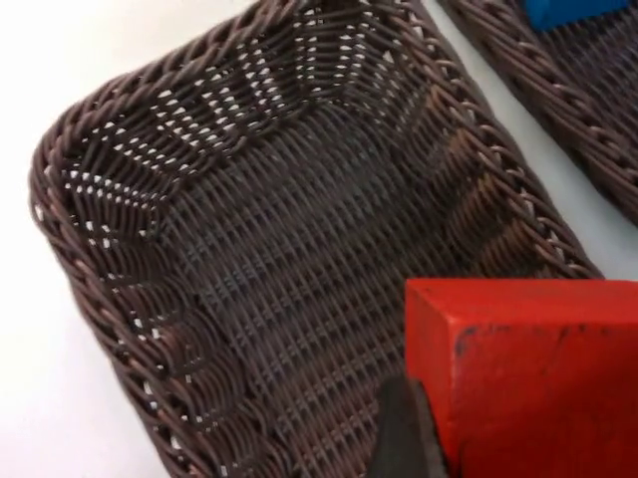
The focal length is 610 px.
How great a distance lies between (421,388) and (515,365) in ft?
0.076

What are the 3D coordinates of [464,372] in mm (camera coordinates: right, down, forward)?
(21, 17, 89)

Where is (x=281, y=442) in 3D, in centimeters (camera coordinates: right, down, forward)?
(-1.8, 9.1, 29.5)

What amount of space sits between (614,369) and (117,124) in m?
0.238

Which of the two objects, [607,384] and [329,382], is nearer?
[607,384]

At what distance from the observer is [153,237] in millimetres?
306

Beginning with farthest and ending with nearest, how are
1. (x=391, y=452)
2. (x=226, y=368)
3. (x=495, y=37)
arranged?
(x=226, y=368), (x=495, y=37), (x=391, y=452)

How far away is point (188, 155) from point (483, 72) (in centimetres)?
16.3

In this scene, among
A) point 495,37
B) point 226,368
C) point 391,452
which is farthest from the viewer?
point 226,368

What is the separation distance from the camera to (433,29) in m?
0.270

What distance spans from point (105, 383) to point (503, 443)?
10.18 inches

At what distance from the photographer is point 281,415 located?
29.6cm

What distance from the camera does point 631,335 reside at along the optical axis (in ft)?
0.293

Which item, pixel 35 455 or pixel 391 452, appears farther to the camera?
pixel 35 455

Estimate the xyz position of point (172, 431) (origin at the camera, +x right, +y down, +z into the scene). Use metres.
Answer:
(-0.058, 0.071, 0.245)

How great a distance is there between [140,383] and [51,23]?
0.706 feet

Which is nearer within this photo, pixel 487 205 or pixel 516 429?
pixel 516 429

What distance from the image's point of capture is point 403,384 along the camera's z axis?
0.364ft

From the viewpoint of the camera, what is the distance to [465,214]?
0.949ft

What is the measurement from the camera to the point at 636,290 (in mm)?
124

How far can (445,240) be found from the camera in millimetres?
307

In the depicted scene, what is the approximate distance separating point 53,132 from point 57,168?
0.055 ft

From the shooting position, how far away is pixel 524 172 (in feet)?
0.853
